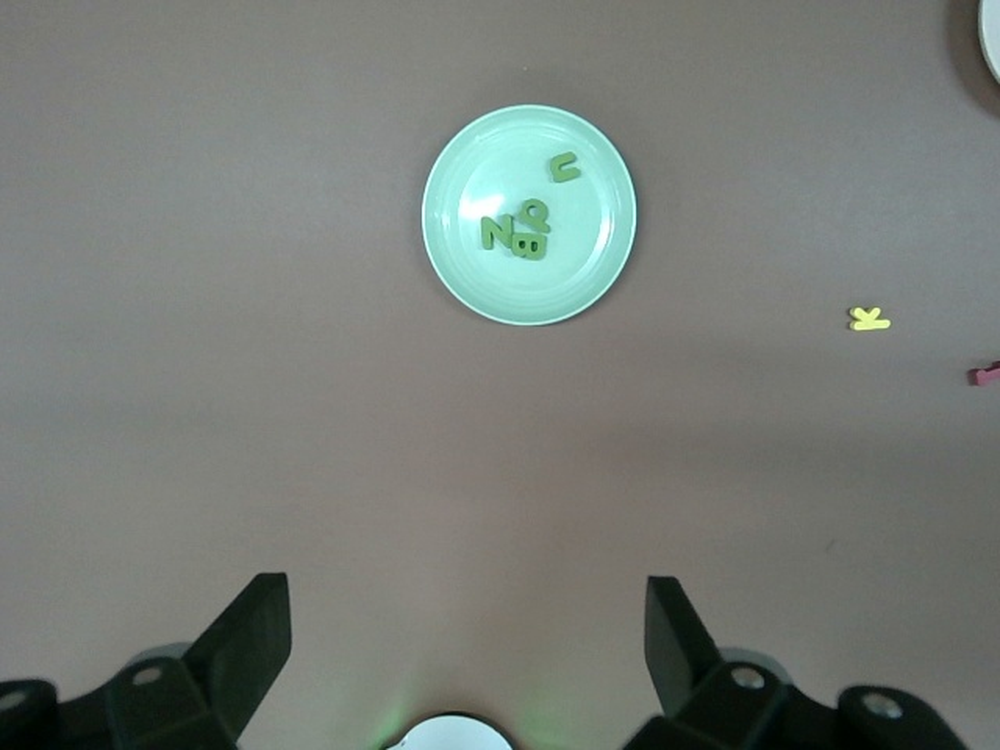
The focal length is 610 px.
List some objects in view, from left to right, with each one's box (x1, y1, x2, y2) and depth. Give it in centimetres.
- mint green plate: [422, 105, 636, 325]; 57.8 cm
- green letter: [481, 214, 512, 250]; 58.3 cm
- green letter: [512, 233, 547, 261]; 58.0 cm
- green letter: [517, 198, 550, 233]; 57.8 cm
- green letter: [550, 152, 581, 183]; 56.9 cm

